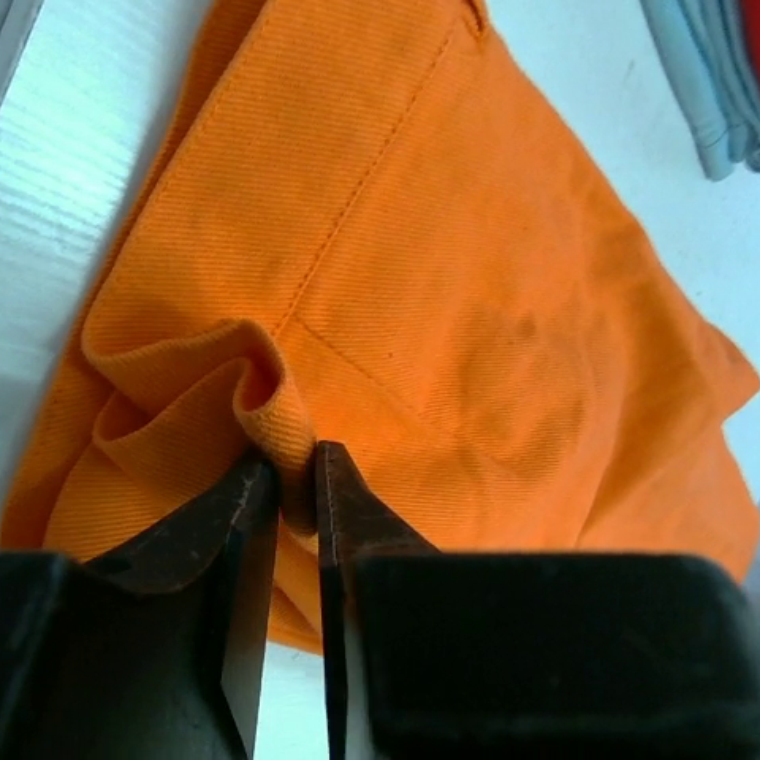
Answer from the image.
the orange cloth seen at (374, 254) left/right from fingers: 2.1 cm to the right
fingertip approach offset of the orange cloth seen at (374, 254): 5.8 cm
